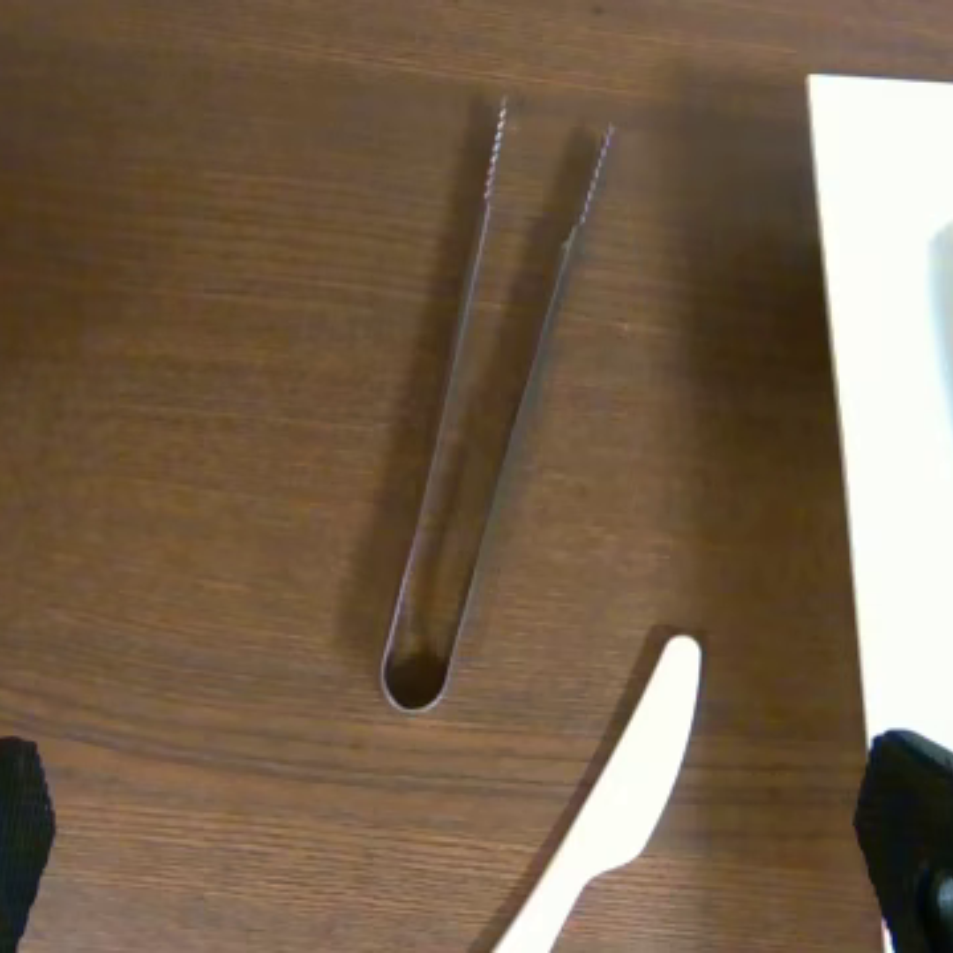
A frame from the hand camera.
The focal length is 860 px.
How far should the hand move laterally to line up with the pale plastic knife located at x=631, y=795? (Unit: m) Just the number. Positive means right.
0.055

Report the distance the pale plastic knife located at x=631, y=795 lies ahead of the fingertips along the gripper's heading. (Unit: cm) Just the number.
13.1

